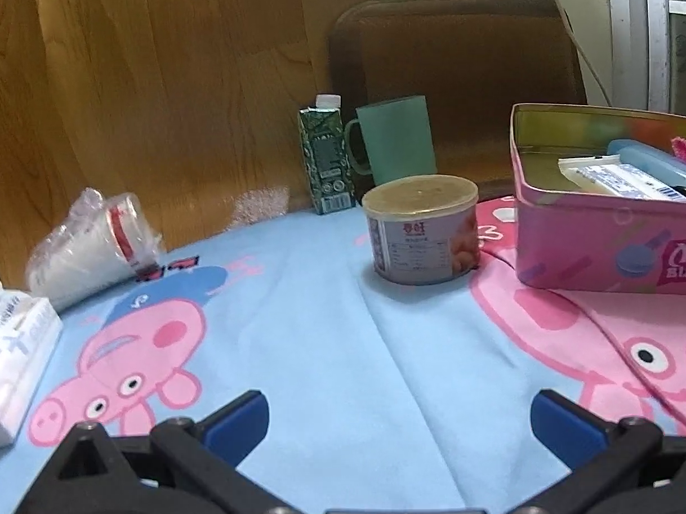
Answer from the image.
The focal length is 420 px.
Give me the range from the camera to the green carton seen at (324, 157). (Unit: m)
approx. 0.421 metres

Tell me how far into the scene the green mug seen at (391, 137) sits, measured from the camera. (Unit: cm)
approx. 43.2 centimetres

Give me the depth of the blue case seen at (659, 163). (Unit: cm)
approx. 35.7 centimetres

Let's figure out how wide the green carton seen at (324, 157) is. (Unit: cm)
approx. 4.8 centimetres

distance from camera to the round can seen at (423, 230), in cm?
approx. 26.8 centimetres

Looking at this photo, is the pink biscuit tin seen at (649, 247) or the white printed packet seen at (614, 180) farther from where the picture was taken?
the white printed packet

